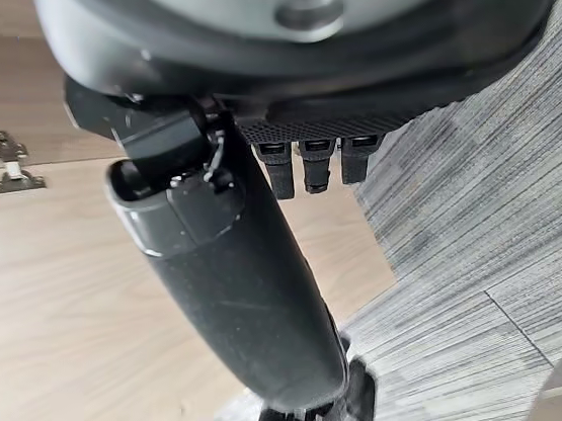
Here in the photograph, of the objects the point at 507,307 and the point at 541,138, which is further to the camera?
the point at 507,307

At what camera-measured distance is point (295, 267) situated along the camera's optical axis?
71 mm

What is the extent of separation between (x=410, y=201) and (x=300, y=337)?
0.71m

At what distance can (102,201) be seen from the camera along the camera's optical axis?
42.9cm

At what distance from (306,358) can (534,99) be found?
2.167 ft

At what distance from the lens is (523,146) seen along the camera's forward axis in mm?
552

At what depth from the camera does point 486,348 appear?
66.5cm

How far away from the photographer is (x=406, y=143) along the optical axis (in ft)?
2.30

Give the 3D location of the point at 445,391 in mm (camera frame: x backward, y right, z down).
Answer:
(-758, 417, 460)

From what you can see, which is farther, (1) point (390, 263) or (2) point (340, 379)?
(1) point (390, 263)

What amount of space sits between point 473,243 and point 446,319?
0.670ft

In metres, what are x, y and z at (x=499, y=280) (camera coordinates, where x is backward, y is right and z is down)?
(-0.620, 0.445, 0.144)

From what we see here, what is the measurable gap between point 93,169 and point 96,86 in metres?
0.46

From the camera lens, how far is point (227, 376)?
1.417 ft

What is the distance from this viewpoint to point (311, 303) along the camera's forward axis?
75 mm

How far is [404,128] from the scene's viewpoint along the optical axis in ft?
2.29

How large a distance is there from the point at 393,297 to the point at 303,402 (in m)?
0.81

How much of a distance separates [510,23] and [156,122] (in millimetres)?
63

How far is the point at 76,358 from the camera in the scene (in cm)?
34.7

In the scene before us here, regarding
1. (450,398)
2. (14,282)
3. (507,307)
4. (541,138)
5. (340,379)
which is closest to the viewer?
(340,379)

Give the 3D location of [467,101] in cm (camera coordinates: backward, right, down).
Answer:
(-60.0, 35.7, -20.8)

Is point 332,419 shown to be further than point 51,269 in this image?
No

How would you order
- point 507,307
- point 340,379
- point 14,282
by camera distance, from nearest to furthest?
1. point 340,379
2. point 14,282
3. point 507,307
